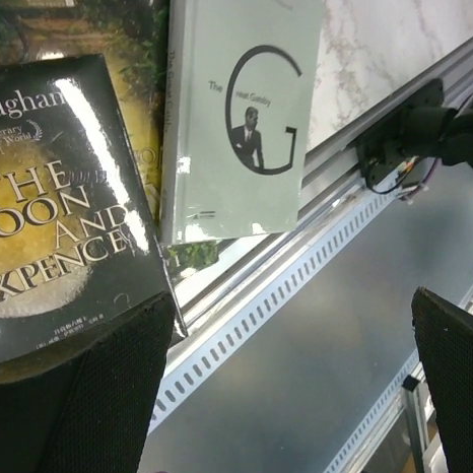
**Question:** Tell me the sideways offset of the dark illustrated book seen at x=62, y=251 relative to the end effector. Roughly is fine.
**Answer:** left by 14 centimetres

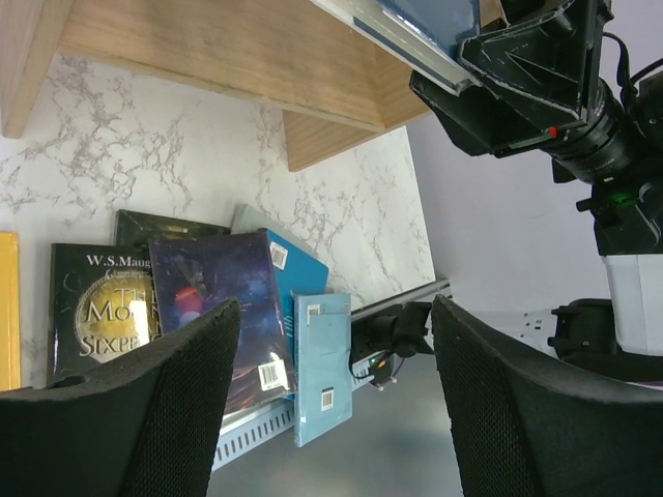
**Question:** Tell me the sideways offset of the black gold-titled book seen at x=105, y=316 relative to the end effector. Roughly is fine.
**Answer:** left by 26 centimetres

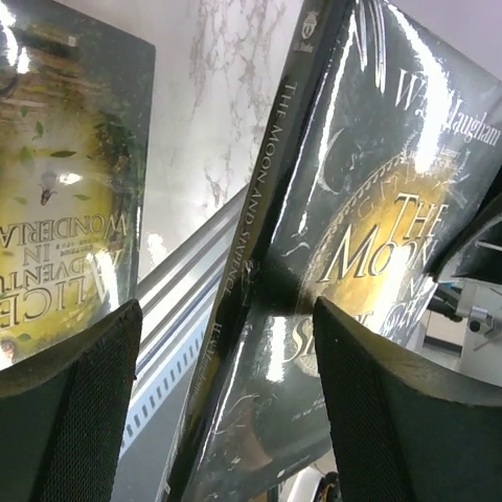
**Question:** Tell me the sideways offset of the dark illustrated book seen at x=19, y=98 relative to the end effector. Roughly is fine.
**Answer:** left by 9 centimetres

